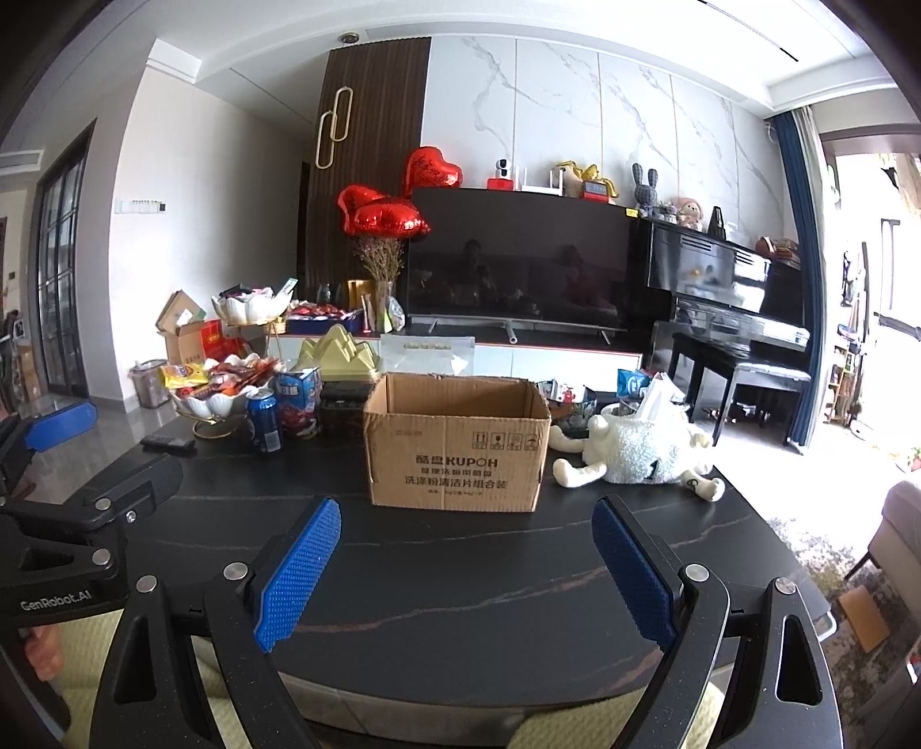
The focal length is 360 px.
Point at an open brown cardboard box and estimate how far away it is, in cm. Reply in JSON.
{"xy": [455, 441], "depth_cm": 43.8}
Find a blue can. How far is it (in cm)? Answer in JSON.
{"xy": [266, 419], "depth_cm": 55.6}
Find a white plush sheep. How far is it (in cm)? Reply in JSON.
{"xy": [638, 454], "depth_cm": 52.8}
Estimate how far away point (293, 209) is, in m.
3.357
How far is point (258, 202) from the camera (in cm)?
267.8
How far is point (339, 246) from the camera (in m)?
1.862
